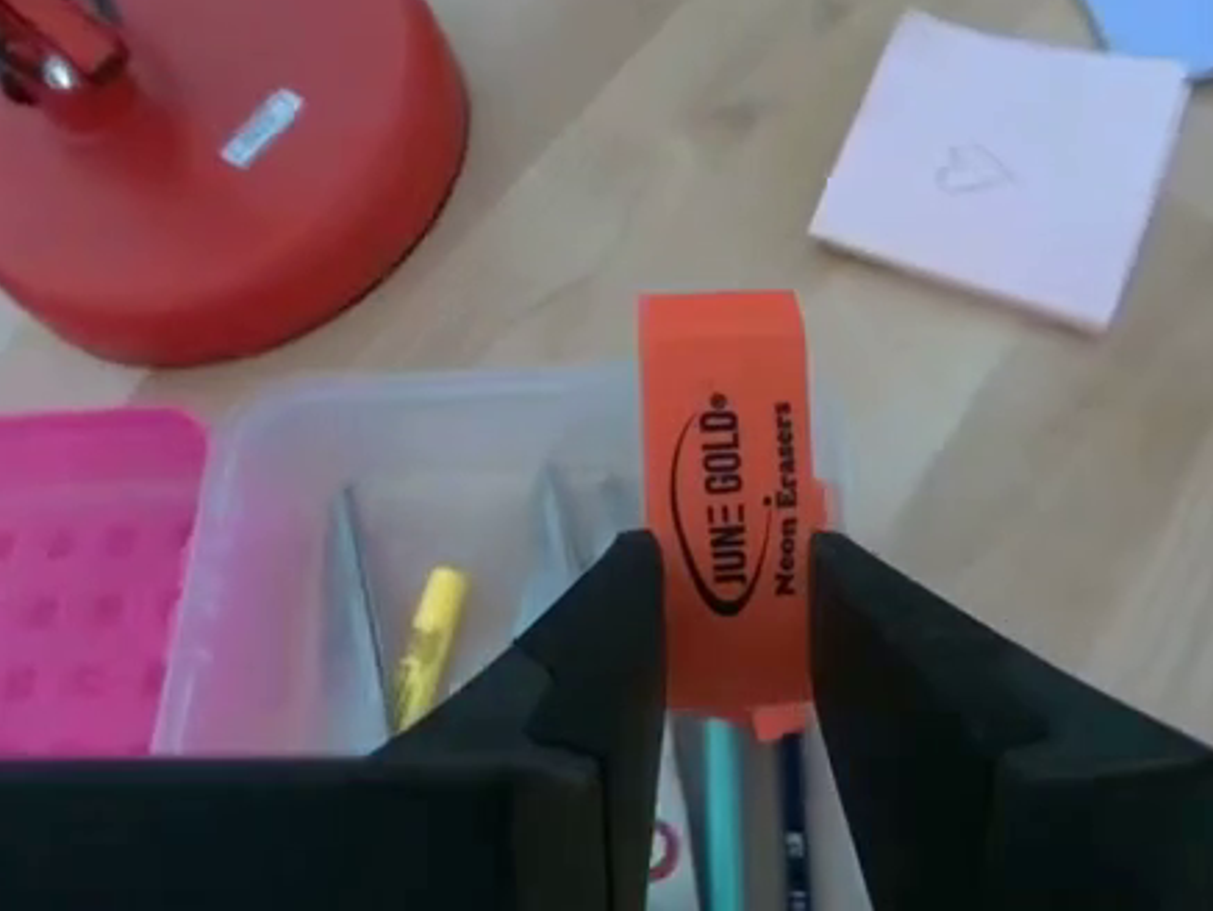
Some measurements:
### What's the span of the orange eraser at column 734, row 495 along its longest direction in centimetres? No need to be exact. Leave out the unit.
5

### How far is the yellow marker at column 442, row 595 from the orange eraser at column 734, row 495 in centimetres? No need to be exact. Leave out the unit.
11

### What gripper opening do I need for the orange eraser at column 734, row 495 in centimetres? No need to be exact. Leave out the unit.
2

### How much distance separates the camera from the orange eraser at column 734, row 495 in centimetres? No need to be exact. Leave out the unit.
10

